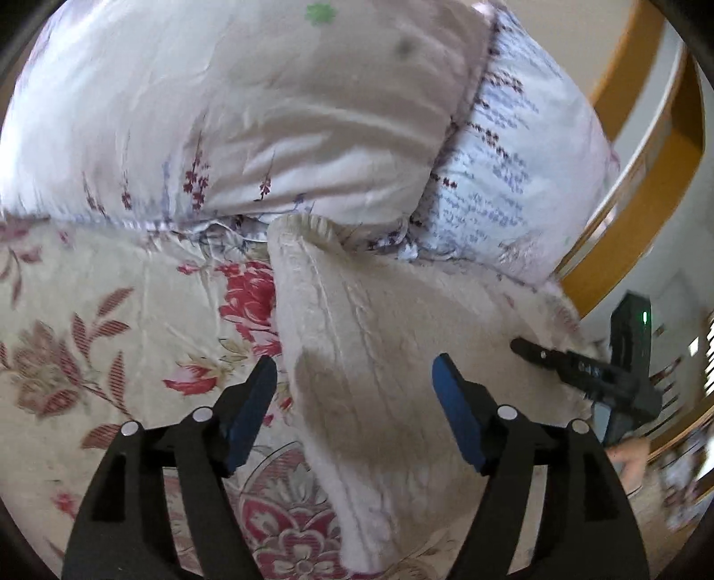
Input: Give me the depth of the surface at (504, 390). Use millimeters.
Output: 196 millimetres
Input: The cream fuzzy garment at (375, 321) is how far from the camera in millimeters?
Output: 158 millimetres
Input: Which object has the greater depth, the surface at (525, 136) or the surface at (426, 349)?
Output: the surface at (525, 136)
